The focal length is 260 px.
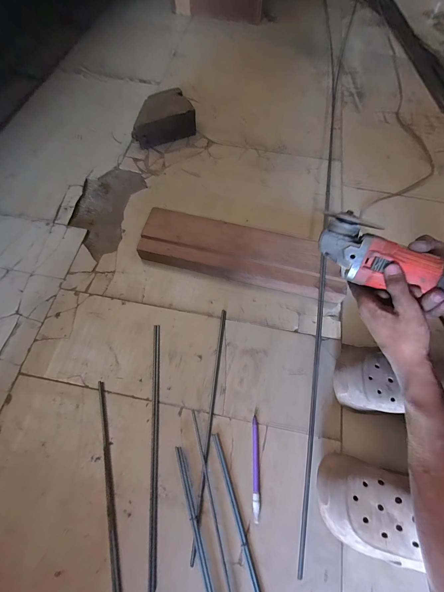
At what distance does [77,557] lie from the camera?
38.8 cm

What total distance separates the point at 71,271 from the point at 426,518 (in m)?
0.67

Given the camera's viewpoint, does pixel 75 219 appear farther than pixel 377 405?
Yes

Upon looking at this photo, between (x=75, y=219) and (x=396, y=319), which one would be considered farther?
(x=75, y=219)

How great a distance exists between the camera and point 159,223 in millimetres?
575

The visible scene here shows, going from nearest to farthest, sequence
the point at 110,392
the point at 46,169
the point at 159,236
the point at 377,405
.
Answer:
the point at 377,405
the point at 110,392
the point at 159,236
the point at 46,169

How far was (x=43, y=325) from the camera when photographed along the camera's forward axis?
53.0cm

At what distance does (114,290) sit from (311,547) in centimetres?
56.0

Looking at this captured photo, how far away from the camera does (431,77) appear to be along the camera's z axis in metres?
0.93

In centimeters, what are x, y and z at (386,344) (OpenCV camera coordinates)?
(20.3, 6.0, 32.3)

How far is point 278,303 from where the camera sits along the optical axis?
21.97 inches

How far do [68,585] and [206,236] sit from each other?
61.0 centimetres

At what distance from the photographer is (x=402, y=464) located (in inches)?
17.71

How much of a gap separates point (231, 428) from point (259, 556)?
0.17 meters

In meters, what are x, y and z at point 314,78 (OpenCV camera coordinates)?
(0.378, -0.889, 1.067)

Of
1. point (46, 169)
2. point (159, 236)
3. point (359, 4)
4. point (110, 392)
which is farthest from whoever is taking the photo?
point (359, 4)

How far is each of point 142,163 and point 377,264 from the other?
65.3 cm

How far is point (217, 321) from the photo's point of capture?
0.54 m

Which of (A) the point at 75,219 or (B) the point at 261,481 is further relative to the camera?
(A) the point at 75,219

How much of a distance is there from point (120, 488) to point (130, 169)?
72.2 cm

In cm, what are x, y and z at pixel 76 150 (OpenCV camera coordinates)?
(-41.7, -41.8, 75.1)

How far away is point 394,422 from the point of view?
470 mm

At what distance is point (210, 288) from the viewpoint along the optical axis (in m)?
0.57
